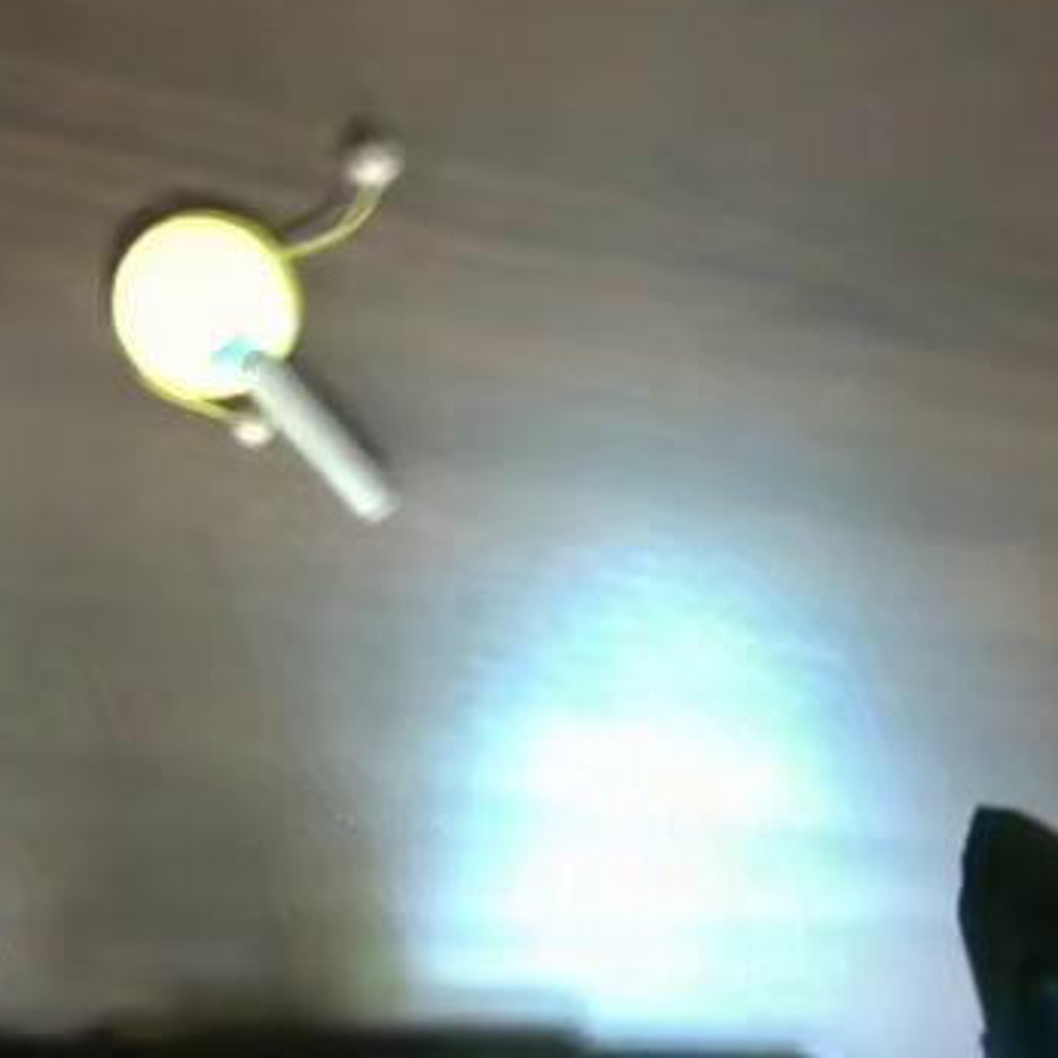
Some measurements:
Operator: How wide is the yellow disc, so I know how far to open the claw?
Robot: I'd estimate 5.4cm.
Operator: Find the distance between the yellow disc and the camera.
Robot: About 28.2cm from the camera.
